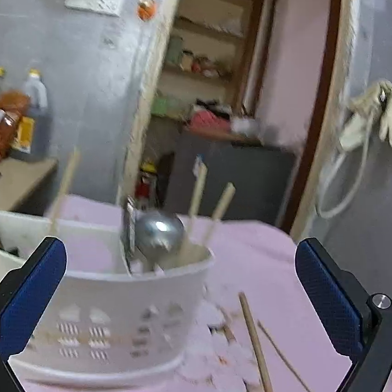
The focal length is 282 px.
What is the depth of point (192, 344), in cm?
25.0
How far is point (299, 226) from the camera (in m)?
1.06
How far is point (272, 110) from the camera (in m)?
1.77
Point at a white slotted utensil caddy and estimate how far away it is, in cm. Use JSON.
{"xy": [103, 309], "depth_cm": 15.5}
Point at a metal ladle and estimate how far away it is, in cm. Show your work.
Position in the image: (157, 231)
Edges: (134, 231), (180, 245)
Size in pixels = sqrt((180 - 134)**2 + (245 - 231)**2) = 48 px
Real size ~ 4.0 cm
Depth = focal length * real size / size in pixels = 282 * 4.0 / 48 = 23.5 cm
